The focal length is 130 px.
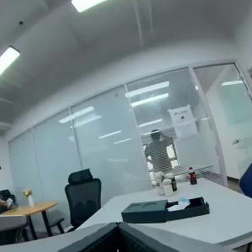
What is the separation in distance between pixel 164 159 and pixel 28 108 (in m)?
3.191

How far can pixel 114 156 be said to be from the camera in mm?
1903

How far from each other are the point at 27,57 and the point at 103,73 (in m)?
1.652

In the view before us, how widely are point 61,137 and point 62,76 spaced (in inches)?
54.26

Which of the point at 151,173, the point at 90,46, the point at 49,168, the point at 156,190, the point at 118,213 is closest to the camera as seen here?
the point at 118,213

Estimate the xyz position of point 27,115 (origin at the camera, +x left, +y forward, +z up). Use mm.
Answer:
(2353, 2630, 373)

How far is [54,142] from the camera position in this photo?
2.227 m

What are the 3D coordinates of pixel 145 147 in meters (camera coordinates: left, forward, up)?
(-0.294, 1.841, -0.308)

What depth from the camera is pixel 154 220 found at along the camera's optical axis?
1.633 feet

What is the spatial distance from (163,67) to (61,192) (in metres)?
2.872

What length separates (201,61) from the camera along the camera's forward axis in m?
2.043

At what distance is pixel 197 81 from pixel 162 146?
1218mm

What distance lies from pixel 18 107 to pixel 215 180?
455.1 centimetres

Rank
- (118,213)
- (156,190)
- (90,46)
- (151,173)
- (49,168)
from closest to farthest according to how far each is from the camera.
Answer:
(118,213) → (156,190) → (151,173) → (49,168) → (90,46)

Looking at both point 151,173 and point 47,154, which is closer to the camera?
point 151,173

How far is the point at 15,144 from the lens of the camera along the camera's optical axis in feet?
8.345

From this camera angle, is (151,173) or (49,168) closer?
(151,173)

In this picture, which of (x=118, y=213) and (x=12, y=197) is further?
(x=12, y=197)

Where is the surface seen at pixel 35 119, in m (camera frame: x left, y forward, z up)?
(2.040, 2.523, 0.238)

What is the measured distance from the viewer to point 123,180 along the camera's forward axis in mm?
1777

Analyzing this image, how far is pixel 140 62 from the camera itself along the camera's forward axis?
7.485ft

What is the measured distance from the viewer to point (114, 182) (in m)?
1.793

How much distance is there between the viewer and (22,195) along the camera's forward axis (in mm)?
2126
